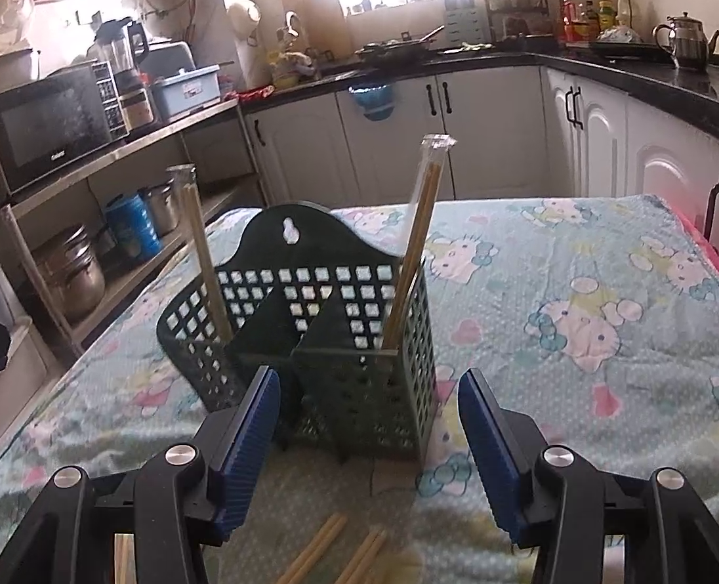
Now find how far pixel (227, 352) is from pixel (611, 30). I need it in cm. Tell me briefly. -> Measured in 3D, the distance from pixel (611, 30) to pixel (227, 352) is 180.3 cm.
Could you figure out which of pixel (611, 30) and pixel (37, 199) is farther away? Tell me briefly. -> Out of pixel (611, 30) and pixel (37, 199), the one further from the camera is pixel (611, 30).
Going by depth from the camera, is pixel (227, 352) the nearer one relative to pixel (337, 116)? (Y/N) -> Y.
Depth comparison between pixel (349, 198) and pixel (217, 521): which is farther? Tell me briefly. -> Of the two, pixel (349, 198) and pixel (217, 521), the farther is pixel (349, 198).
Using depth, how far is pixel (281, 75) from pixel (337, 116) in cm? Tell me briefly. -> distance from pixel (281, 75) to pixel (337, 116) is roughly 61.8 cm
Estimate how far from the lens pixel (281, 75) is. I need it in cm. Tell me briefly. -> The distance from the camera to pixel (281, 75) is 188.3 cm.
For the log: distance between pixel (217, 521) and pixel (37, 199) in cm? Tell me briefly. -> A string stretched from pixel (217, 521) to pixel (37, 199) would measure 102.9 cm.
